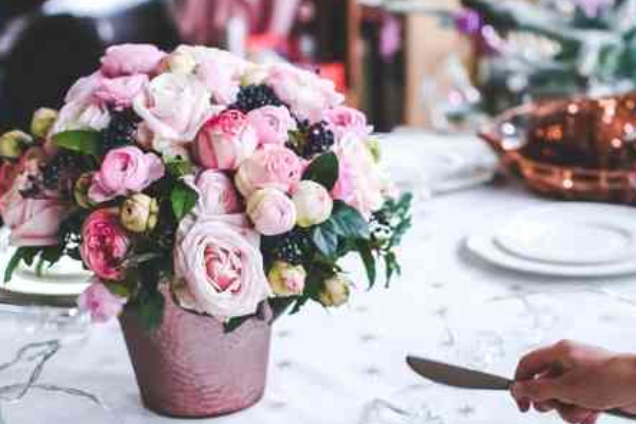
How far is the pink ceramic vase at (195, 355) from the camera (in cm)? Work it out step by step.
Edge pixels: (125, 346), (271, 346)
Physical size ≈ 11.9 cm
Size in pixels = 271 - 125 = 146 px
Focal length ≈ 1270 px
Distance from the camera = focal length · physical size / size in pixels = 1270 · 11.9 / 146 = 103.5 cm
